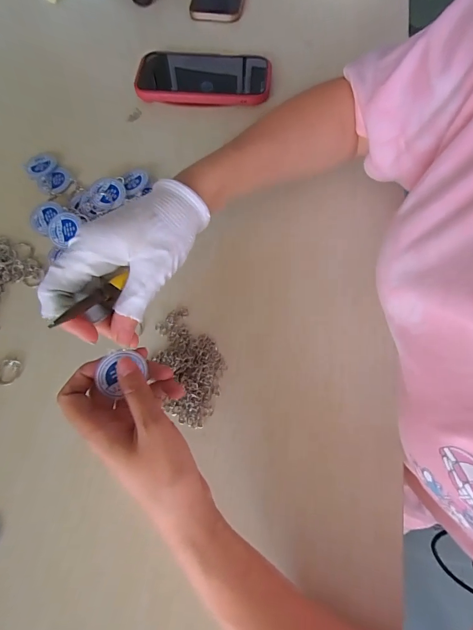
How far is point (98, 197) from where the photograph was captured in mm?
379

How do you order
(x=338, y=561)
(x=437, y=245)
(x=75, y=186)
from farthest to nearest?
(x=75, y=186), (x=338, y=561), (x=437, y=245)

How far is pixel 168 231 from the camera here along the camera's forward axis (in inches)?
9.38

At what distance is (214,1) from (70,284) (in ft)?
2.088

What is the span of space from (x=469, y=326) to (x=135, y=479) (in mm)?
217

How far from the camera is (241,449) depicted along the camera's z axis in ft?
1.003

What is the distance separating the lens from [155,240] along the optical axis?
0.233 m

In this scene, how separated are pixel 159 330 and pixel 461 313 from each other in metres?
0.247

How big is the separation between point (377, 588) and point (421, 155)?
33.6cm

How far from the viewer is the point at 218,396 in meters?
0.314

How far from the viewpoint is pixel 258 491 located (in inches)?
11.47

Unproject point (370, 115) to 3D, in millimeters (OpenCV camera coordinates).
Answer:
(115, -170, 295)

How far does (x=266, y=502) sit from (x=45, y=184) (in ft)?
1.344

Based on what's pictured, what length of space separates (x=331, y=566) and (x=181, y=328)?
23.1 centimetres

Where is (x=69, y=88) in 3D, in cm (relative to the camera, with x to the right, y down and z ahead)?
(-26.2, -35.5, 54.1)

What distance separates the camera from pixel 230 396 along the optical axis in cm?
31.8

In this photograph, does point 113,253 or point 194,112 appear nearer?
point 113,253

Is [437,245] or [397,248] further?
[397,248]

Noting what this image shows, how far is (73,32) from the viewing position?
51.8 cm

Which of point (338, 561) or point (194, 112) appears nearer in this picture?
point (338, 561)

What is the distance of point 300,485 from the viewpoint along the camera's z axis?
304mm

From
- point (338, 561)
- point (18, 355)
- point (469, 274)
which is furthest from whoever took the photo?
point (18, 355)

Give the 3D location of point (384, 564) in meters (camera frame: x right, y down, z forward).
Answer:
(0.116, 0.197, 0.272)
